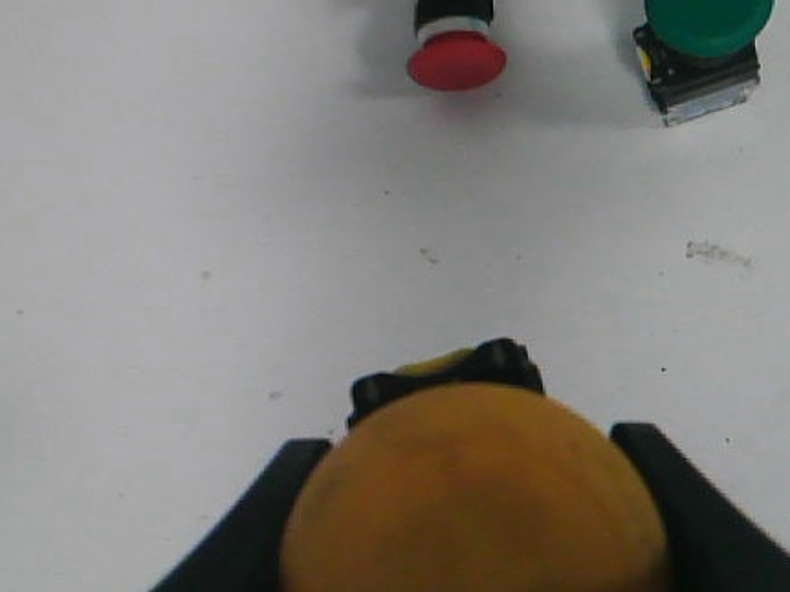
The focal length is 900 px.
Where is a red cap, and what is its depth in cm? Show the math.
Position in the image: (459, 59)
Opposite edges: (409, 61), (504, 61)
Span in the image = 504 - 409 = 95 px
Actual span ≈ 3.4 cm
Distance from the camera = focal length · actual span / span in the image = 900 · 3.4 / 95 = 32.2 cm
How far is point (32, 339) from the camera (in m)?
0.346
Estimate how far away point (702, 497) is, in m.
0.086
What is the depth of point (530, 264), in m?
0.328
